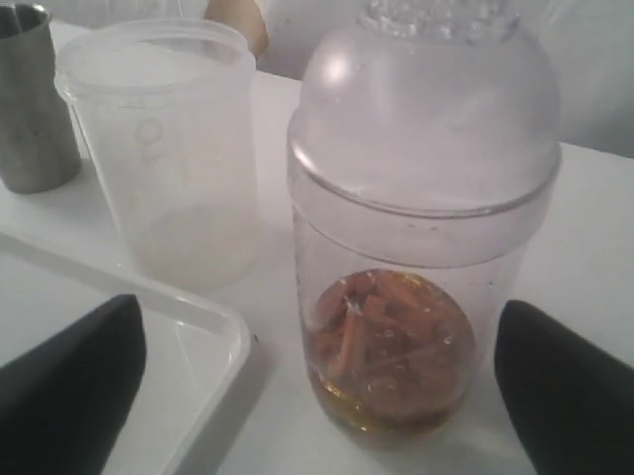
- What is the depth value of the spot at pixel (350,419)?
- about 21.0 centimetres
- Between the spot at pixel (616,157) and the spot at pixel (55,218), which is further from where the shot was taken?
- the spot at pixel (616,157)
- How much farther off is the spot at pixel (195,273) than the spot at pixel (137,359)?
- about 18.6 centimetres
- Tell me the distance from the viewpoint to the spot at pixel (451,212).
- about 13.7 centimetres
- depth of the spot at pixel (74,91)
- about 22.3 centimetres
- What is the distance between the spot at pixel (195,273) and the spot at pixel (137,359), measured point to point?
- about 18.9 centimetres
